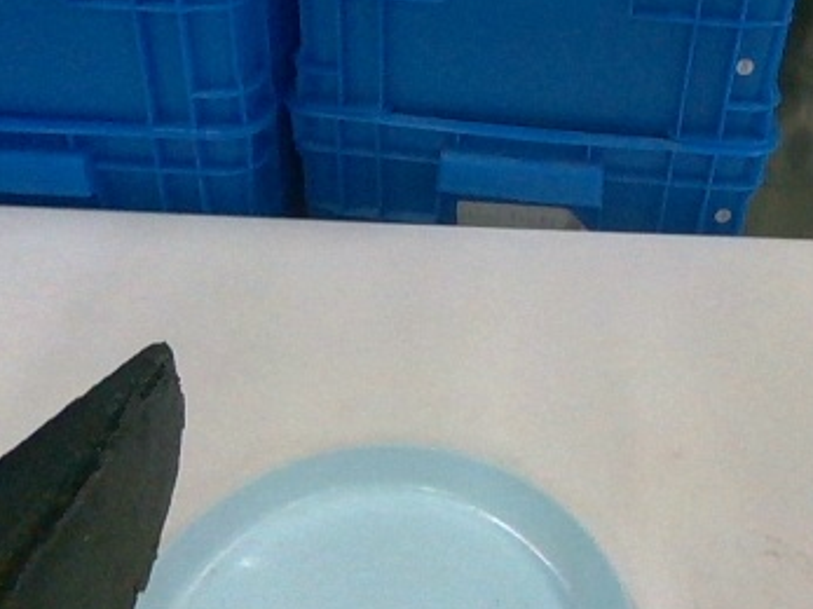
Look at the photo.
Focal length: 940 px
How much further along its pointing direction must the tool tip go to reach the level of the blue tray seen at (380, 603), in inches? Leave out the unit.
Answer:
5.8
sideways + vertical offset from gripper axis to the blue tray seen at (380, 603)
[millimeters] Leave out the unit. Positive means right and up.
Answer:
[-49, -251]
